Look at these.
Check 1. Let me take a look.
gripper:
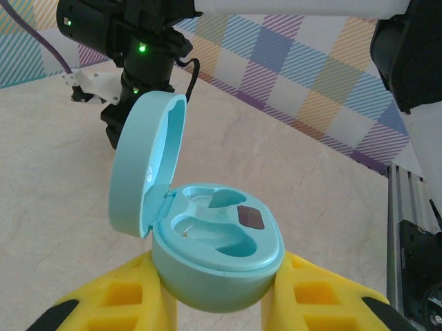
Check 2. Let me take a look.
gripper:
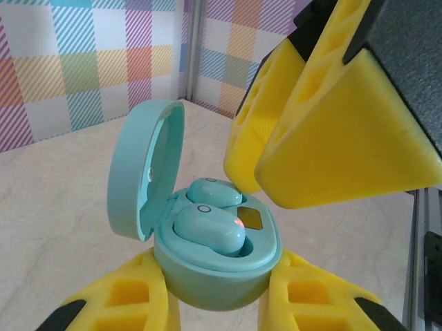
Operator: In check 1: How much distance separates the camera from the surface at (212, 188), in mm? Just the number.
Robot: 110
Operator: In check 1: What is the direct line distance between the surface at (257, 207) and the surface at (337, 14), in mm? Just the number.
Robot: 220
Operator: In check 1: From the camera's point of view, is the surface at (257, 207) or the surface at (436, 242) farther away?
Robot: surface at (436, 242)
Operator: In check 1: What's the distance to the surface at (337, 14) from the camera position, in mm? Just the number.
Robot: 237
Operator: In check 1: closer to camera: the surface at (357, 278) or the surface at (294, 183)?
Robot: surface at (357, 278)
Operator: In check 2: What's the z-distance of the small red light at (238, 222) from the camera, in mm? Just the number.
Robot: 77
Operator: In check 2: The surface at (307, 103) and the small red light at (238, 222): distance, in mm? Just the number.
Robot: 37
